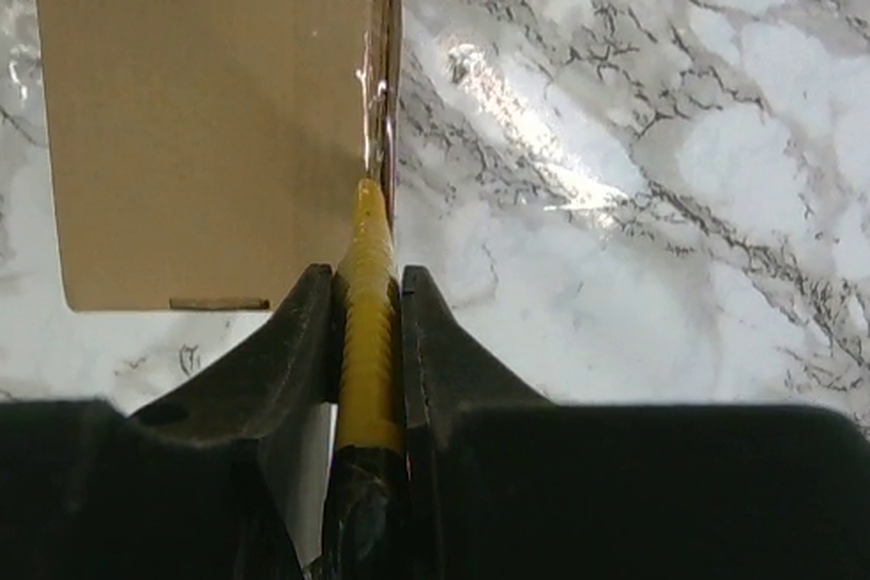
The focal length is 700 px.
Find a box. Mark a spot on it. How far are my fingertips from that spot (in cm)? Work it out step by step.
Where the fingertips would meet: at (370, 281), depth ≈ 14.9 cm
Box: at (220, 7), depth ≈ 19.0 cm
Ahead = object depth - fingertip depth = 19.0 - 14.9 = 4.1 cm
Right of the fingertips ≈ -4.3 cm
Down from the fingertips ≈ -6.9 cm
Total distance = √(ahead² + right² + down²) = √(4.1² + (-4.3)² + (-6.9)²) = 9.1 cm
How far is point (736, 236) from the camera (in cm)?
28.0
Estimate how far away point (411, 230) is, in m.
0.267
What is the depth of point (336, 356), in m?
0.115
